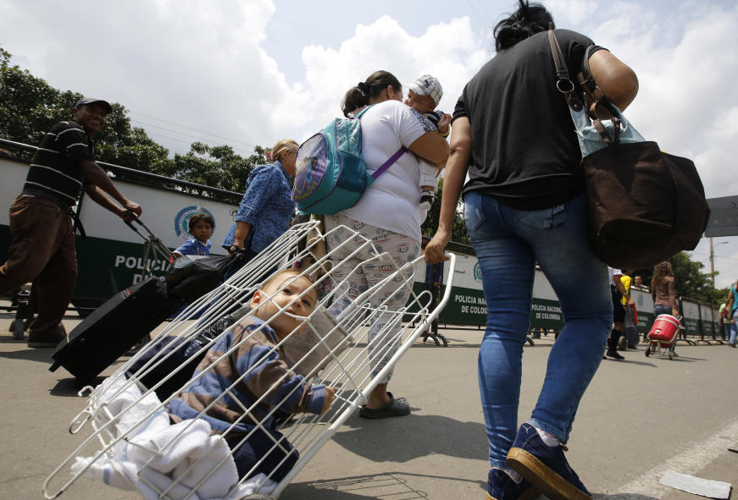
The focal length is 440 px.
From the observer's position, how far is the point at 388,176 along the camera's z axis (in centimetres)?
239

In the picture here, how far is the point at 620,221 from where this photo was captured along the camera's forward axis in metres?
1.32

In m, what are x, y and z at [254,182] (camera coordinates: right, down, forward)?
(-0.86, -0.51, 3.29)

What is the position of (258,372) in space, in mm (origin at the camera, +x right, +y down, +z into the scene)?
(-316, 353, 1247)

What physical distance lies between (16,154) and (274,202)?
13.9 feet

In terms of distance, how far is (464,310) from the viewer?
10.3 metres

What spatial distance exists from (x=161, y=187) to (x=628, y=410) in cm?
607

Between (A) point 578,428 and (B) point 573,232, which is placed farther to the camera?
(A) point 578,428

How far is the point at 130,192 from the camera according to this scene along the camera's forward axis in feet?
19.6

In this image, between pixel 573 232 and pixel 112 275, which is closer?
pixel 573 232

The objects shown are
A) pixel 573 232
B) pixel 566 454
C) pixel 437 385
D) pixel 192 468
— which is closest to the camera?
pixel 192 468

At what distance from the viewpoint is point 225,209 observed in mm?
6771

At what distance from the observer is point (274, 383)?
1220 mm

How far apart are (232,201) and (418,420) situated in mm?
5278

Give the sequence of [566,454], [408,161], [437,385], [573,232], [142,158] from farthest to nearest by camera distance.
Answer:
[142,158] > [437,385] > [408,161] > [566,454] > [573,232]

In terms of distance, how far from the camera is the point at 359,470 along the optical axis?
1.77 meters

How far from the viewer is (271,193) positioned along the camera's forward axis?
3.28 metres

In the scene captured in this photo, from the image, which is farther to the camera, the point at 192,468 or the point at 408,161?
the point at 408,161

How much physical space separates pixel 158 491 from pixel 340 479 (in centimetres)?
80

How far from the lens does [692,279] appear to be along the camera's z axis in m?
54.0

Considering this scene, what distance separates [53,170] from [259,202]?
68.7 inches

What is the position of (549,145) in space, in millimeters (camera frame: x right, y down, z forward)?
(651, -375, 1568)

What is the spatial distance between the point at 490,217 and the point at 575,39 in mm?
724
